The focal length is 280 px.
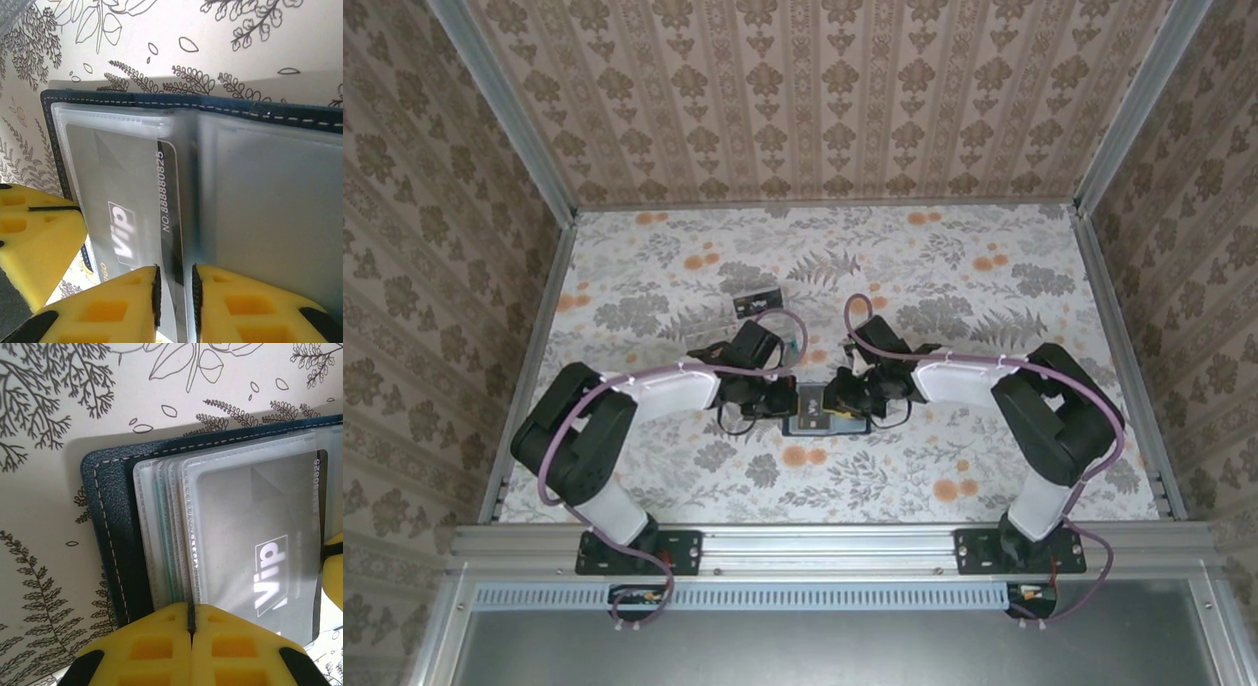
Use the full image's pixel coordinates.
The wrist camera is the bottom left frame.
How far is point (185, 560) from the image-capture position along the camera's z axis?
3.36 inches

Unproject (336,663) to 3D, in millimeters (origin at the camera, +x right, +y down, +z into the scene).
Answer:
(102, 93, 167)

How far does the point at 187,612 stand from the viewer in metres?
0.081

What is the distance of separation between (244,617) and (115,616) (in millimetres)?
45

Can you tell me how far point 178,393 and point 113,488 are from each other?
36mm

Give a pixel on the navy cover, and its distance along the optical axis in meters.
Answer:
(108, 529), 0.082 meters

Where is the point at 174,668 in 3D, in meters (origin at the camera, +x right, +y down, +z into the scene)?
(0.001, 0.031, 0.057)

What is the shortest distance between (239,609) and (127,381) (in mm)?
82

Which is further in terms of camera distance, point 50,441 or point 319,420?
point 319,420

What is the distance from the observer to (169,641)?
0.069 meters

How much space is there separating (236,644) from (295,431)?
0.079 m

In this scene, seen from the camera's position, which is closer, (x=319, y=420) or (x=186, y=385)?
(x=186, y=385)

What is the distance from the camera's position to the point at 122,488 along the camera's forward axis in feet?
0.263

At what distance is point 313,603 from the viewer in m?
0.114

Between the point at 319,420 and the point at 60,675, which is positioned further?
the point at 319,420

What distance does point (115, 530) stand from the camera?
3.24 inches

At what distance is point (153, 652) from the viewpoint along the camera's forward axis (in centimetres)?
7.2

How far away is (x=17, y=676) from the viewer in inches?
3.32
